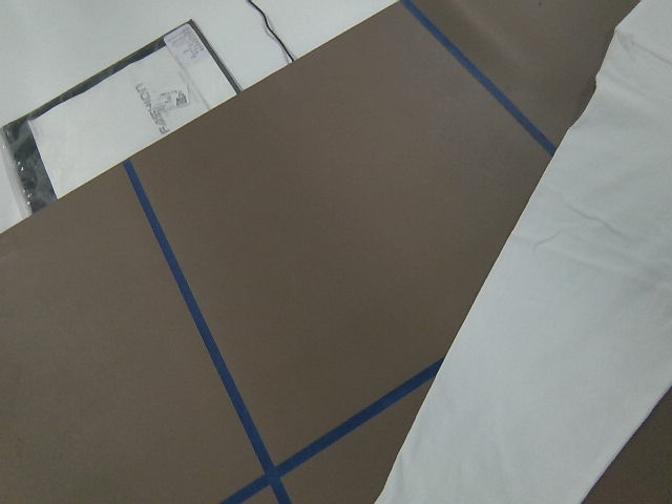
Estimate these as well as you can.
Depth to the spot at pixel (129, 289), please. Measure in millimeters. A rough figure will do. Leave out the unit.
522
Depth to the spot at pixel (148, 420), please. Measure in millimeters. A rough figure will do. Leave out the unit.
465
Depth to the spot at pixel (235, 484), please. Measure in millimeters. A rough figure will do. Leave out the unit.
432
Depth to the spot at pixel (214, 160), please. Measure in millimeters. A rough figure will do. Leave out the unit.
570
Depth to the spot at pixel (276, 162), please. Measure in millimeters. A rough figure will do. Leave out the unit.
556
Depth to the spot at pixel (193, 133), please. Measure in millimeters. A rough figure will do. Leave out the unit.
590
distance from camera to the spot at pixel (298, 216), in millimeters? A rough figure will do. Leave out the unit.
525
